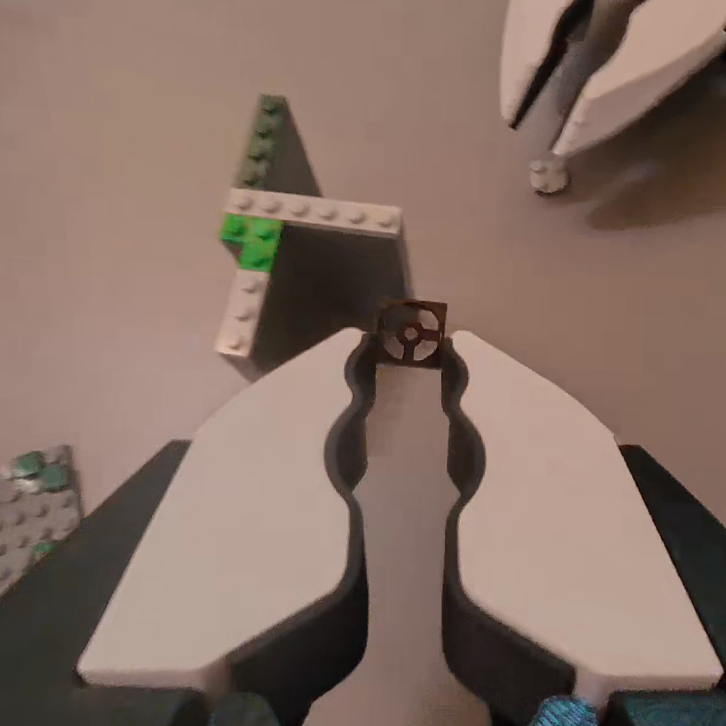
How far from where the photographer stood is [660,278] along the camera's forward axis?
0.22m

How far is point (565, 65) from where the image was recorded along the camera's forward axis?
0.838 ft

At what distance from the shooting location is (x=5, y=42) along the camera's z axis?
302mm

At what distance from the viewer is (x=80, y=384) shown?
24.0 centimetres

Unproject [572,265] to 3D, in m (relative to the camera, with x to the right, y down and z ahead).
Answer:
(0.080, -0.036, 0.225)

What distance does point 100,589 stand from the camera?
72 mm

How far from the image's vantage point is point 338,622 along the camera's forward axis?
0.228 ft

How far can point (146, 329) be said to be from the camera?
0.24 metres

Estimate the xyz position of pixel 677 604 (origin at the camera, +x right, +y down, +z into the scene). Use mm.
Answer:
(36, 28, 67)

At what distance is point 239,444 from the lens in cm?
9.4

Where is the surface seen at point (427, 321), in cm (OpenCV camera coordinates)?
(1.6, -1.0, 14.6)

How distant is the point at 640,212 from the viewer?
0.23m
